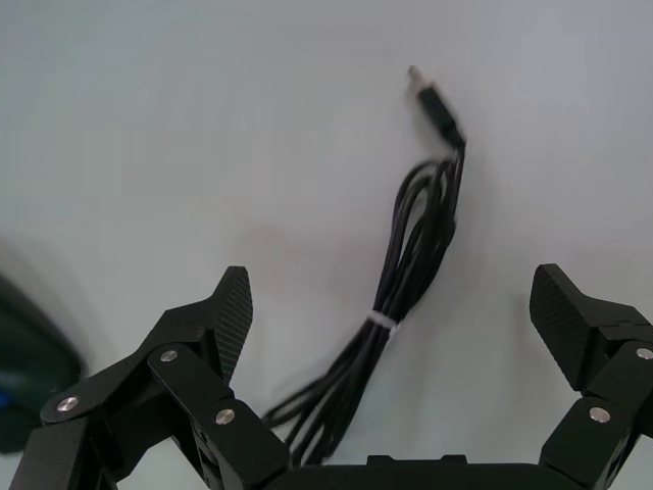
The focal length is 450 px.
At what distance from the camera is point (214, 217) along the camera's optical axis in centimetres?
19.6

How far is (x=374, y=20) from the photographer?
7.23 inches

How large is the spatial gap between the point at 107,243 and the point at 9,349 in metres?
0.061

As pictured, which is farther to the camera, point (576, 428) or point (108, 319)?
point (108, 319)

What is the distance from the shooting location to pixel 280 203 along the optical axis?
0.620 ft

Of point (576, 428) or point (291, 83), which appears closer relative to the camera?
point (576, 428)

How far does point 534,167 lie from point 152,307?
170 millimetres

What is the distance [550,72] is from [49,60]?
0.750ft

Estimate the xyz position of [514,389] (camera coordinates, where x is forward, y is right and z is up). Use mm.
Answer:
(161, 71, -54)

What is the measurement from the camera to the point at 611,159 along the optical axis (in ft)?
0.522

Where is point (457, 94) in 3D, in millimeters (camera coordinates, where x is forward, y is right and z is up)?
(174, 52, 60)

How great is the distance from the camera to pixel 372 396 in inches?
6.87

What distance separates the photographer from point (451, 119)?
165mm

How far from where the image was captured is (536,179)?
0.543ft

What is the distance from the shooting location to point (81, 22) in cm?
22.2

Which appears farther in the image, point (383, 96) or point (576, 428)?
point (383, 96)

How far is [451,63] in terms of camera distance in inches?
6.89

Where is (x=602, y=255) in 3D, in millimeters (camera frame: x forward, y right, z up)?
(158, 103, -4)

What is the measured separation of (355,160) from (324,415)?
102mm

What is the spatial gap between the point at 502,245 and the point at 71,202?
19.3 cm

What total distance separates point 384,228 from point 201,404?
0.349 ft
